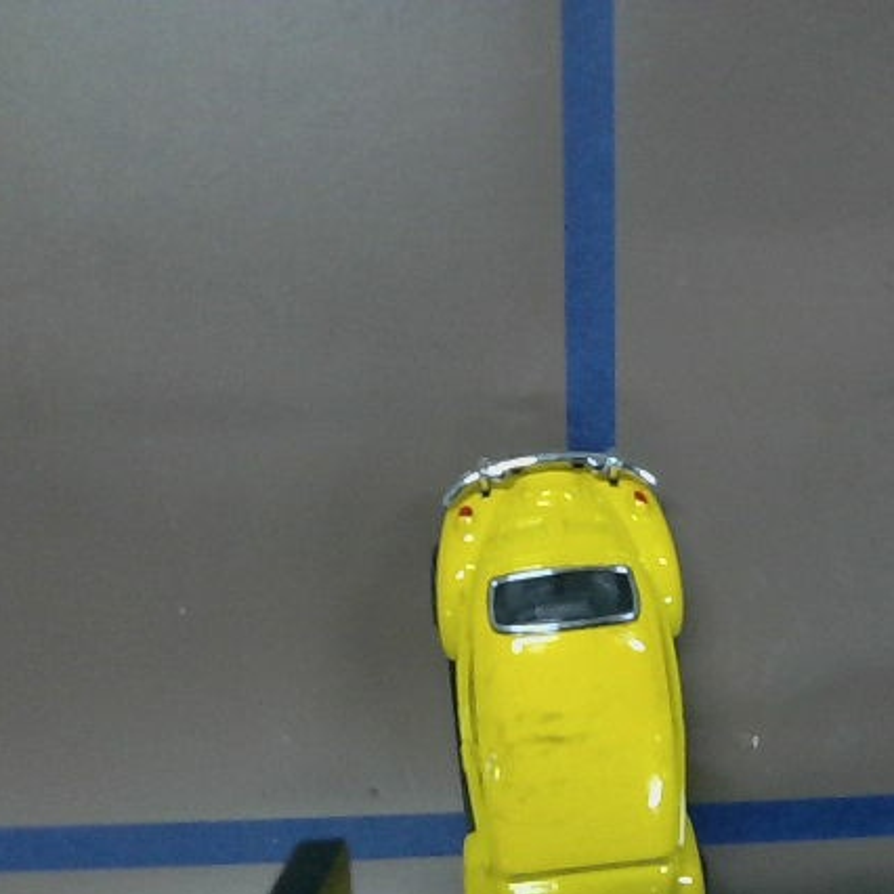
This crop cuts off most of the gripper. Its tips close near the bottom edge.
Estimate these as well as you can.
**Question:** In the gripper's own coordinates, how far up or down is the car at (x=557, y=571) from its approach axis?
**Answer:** 44 millimetres up

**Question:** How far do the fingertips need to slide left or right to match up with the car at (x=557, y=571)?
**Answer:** 14 millimetres to the left

